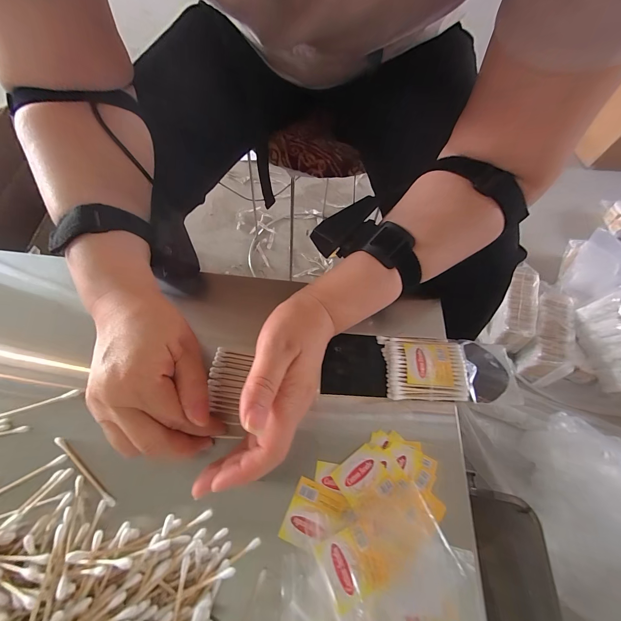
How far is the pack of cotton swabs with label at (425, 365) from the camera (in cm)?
28.0
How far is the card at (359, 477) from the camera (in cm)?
23.7
